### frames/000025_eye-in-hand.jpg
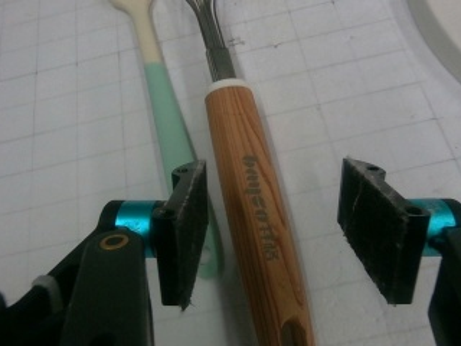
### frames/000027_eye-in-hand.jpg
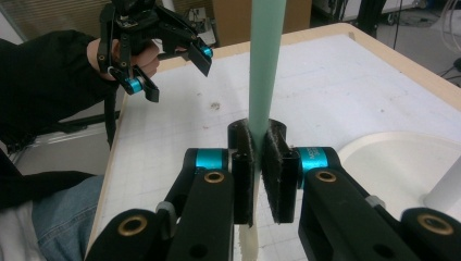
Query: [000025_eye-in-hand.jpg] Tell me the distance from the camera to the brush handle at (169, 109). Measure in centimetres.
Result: Roughly 15.2 cm.
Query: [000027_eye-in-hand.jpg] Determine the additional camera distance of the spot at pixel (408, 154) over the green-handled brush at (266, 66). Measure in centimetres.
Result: By about 20.1 cm.
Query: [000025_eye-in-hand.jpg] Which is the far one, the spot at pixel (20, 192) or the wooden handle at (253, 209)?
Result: Farther: the spot at pixel (20, 192)
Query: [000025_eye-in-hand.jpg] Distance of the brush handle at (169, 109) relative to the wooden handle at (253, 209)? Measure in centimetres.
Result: Roughly 6.9 cm.
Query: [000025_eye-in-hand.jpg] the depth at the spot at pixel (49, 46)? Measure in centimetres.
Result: Its depth is about 18.2 cm.
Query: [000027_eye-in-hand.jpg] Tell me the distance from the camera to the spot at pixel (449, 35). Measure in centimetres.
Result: Approximately 177.5 cm.
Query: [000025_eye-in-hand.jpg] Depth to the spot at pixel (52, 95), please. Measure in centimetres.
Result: Estimated at 17.0 cm.
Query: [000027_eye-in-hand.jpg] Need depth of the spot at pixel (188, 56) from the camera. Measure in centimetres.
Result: That's 30.5 cm.
